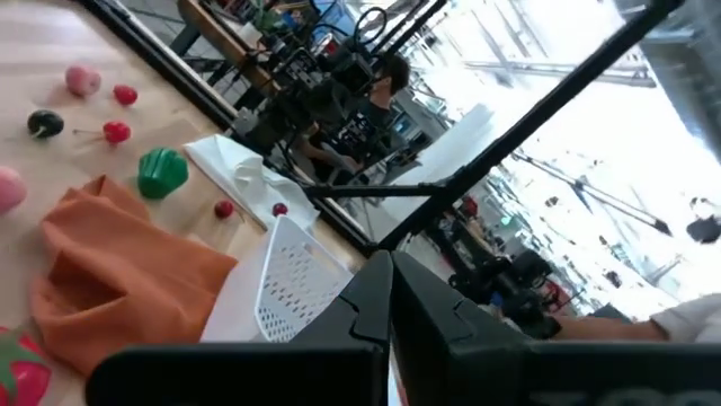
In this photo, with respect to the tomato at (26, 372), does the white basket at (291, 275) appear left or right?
right

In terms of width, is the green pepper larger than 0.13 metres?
no

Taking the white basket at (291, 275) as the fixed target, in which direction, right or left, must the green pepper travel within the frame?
right

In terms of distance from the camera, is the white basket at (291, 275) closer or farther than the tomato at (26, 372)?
farther

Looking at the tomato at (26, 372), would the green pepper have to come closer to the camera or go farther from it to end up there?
closer

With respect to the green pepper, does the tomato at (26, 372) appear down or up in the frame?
down

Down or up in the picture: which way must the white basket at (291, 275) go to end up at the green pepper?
up

